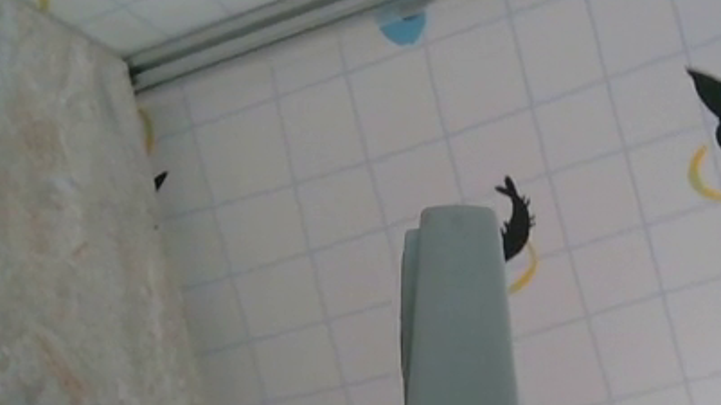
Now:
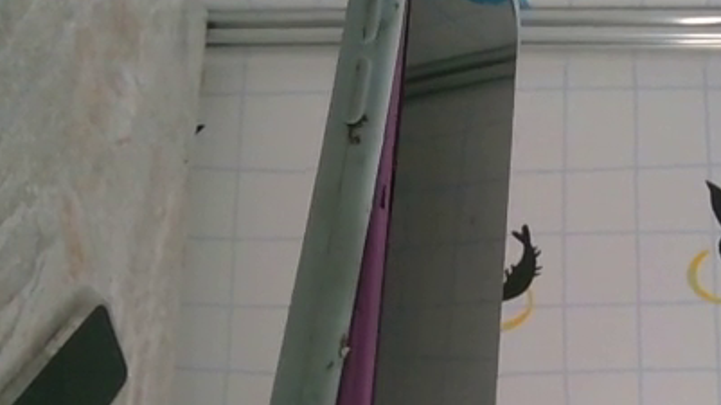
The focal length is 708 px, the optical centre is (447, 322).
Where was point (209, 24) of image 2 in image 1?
[132, 71]
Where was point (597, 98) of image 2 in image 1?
[546, 13]
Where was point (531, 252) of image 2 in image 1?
[520, 204]
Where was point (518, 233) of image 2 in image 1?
[502, 187]
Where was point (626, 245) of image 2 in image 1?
[617, 166]
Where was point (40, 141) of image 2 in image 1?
out of view
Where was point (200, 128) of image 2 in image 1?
[161, 179]
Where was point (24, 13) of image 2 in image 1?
out of view
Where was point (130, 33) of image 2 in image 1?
[47, 139]
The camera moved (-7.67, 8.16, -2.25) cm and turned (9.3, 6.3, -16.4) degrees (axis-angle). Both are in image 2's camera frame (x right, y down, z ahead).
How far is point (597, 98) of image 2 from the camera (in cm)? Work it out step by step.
Same point in image 1: (546, 13)
Lens distortion: small
With the camera's turn undone = (546, 13) rotated by (-9.3, -6.3, 16.4) degrees = (527, 170)
Disparity in y = 170 - 98 = 72 px
Pixels from centre = 170 - 322 = -152 px
Depth = (focal length * move down - pixels from centre * move ahead) / disparity = (708 * 8.16 - (-152) * (-2.25)) / 72 = (5777.28 - 342) / 72 = 5435.28 / 72 = 75.5 cm
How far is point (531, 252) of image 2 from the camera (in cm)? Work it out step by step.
Same point in image 1: (520, 204)
Lens distortion: small
With the camera's turn undone = (520, 204) rotated by (-9.3, -6.3, 16.4) degrees = (456, 333)
Disparity in y = 333 - 252 = 81 px
Pixels from centre = 333 - 322 = 11 px
Depth = (focal length * move down - pixels from centre * move ahead) / disparity = (708 * 8.16 - 11 * (-2.25)) / 81 = (5777.28 - (-24.75)) / 81 = 5802.03 / 81 = 71.6 cm
